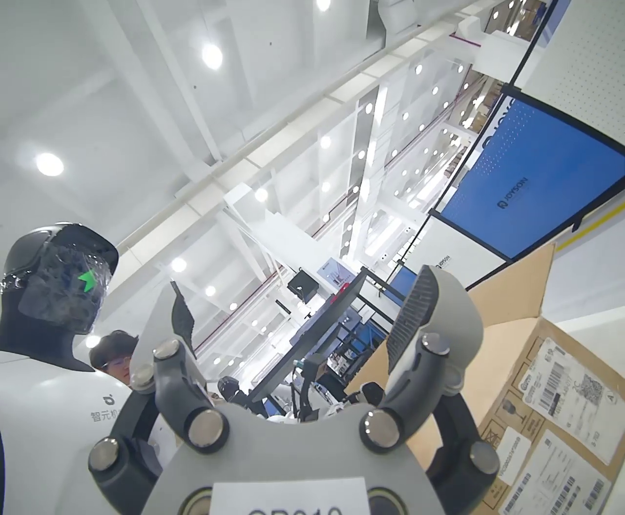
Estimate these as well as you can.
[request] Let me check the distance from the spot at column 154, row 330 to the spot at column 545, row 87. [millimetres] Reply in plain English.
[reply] From the spot at column 154, row 330 to the spot at column 545, row 87 it is 2587 mm.
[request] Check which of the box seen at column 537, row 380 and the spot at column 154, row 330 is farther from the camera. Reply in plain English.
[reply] Comparing the spot at column 154, row 330 and the box seen at column 537, row 380, the more distant object is the box seen at column 537, row 380.
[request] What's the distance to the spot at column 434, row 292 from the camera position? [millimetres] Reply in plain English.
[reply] From the viewpoint of this photo, the spot at column 434, row 292 is 85 mm away.
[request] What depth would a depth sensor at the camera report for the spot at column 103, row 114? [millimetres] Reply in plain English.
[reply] From the lens, the spot at column 103, row 114 is about 2659 mm away.
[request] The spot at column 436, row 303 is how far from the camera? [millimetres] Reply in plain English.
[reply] The range from the camera to the spot at column 436, row 303 is 81 mm.
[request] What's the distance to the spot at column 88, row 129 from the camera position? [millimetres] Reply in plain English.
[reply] The picture puts the spot at column 88, row 129 at a depth of 2655 mm.
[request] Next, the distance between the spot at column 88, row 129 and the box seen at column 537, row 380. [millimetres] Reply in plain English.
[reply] The Euclidean distance from the spot at column 88, row 129 to the box seen at column 537, row 380 measures 4119 mm.
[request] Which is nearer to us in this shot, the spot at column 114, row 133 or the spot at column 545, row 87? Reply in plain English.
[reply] Comparing the spot at column 114, row 133 and the spot at column 545, row 87, the smaller distance from the camera belongs to the spot at column 545, row 87.
